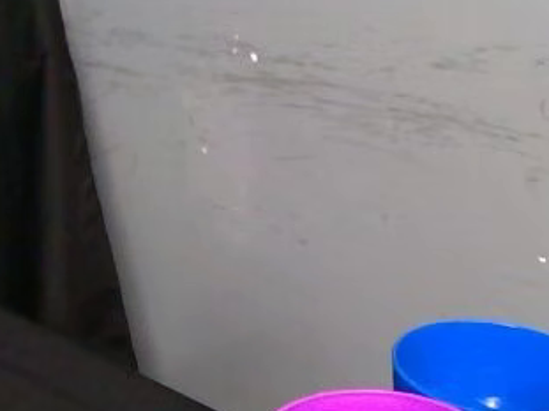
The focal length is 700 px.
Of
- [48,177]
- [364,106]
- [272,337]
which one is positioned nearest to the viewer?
[364,106]

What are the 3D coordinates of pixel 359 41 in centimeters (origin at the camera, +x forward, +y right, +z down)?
(63.2, 7.7, -14.8)

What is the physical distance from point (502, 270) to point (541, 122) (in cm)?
13.9

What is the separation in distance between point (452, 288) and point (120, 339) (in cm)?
51.9

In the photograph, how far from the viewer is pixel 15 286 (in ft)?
2.946

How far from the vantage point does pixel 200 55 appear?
2.542ft

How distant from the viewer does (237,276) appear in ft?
2.784

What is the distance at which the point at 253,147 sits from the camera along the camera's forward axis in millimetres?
763

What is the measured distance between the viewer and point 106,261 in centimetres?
92.4

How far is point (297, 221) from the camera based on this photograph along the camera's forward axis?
751 mm

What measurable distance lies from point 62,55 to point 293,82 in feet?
1.130

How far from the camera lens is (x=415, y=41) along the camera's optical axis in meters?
0.594

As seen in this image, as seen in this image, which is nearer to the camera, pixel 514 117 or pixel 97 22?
pixel 514 117

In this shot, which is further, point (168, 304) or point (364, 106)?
point (168, 304)

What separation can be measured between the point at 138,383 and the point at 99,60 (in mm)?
511

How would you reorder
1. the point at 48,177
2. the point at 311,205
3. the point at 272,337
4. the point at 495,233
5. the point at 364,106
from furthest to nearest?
the point at 48,177 > the point at 272,337 > the point at 311,205 > the point at 364,106 > the point at 495,233

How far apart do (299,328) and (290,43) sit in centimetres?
32.4

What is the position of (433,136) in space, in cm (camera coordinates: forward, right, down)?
(60.9, 14.1, -6.0)

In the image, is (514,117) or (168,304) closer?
(514,117)

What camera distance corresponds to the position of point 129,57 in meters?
0.855

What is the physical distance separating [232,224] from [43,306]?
29.8 centimetres

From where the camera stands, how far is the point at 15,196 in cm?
87.8

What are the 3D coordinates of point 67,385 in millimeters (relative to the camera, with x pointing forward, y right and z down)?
(507, -149, 131)
